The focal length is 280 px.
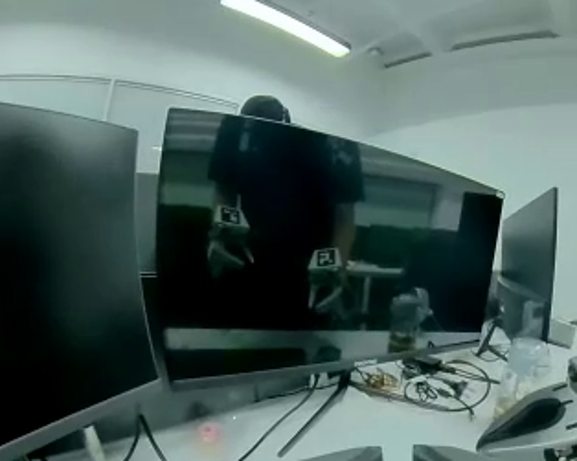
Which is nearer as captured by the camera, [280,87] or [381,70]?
[280,87]

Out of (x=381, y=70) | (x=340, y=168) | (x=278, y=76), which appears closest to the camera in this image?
(x=340, y=168)

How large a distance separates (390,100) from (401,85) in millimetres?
235

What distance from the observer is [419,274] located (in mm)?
448

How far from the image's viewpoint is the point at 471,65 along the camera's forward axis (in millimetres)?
2578

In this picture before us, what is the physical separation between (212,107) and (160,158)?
9.160 ft

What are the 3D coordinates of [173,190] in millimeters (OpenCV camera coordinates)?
(-142, -52, 370)

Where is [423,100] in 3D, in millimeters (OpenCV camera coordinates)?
(1435, -1624, 3020)

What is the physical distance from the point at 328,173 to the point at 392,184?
0.11 metres

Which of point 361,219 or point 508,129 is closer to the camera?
point 361,219

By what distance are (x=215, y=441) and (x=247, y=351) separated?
162mm

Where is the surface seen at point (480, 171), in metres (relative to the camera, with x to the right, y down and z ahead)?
(1.730, -0.669, 2.262)

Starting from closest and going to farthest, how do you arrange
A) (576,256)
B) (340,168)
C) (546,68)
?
(340,168)
(576,256)
(546,68)

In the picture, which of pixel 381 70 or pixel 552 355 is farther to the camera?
pixel 381 70

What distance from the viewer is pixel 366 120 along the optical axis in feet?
12.00

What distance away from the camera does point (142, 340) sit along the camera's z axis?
33.3 cm

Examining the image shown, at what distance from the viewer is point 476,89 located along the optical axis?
2465 millimetres

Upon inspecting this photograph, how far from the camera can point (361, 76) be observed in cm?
359.5

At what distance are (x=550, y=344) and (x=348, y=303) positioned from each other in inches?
36.42

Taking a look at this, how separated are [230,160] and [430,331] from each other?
0.45 m

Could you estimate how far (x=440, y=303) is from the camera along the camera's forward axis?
46.1cm

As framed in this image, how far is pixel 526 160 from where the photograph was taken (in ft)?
6.22

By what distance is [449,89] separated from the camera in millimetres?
2756
